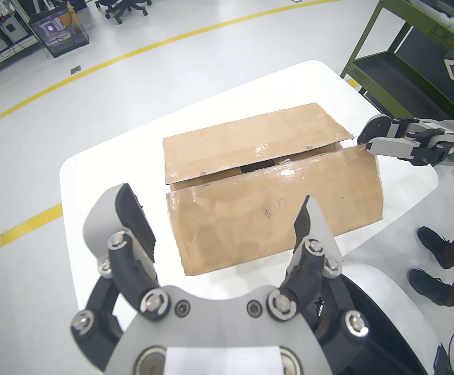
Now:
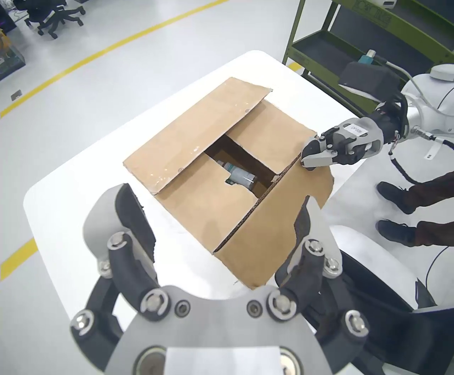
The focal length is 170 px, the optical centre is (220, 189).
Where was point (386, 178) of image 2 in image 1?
[430, 224]
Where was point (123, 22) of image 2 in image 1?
[185, 17]
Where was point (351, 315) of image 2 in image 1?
on the gripper
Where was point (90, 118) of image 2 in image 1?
[137, 103]
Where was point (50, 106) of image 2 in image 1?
[104, 86]
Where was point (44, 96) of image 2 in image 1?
[100, 75]
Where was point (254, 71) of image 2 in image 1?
[310, 81]
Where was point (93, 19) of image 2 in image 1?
[157, 11]
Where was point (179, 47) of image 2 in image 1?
[233, 48]
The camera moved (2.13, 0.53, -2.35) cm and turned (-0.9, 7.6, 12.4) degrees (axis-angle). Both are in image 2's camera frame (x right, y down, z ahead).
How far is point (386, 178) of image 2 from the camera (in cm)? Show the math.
Match in image 1: (430, 224)
Lens distortion: too large to triangulate
Depth ≈ 114.3 cm
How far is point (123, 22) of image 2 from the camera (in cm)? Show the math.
Match in image 1: (185, 17)
Lens distortion: too large to triangulate
Depth ≈ 186.0 cm
